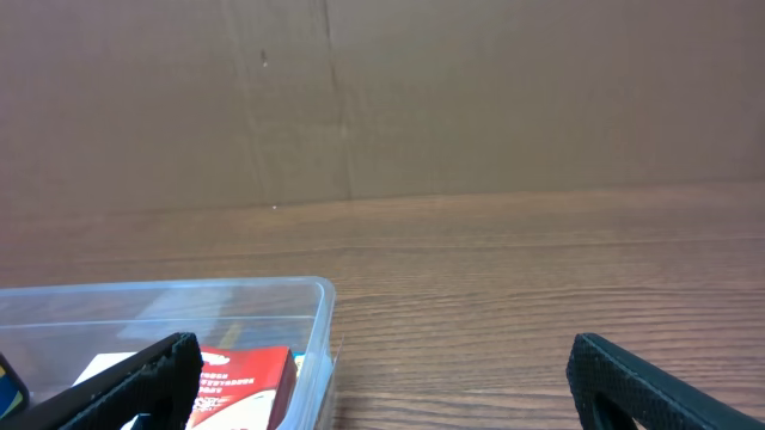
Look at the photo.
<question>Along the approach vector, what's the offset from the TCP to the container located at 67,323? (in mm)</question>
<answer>170 mm</answer>
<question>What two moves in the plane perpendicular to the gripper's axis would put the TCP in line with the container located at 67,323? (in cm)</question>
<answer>left by 25.1 cm, down by 13.7 cm</answer>
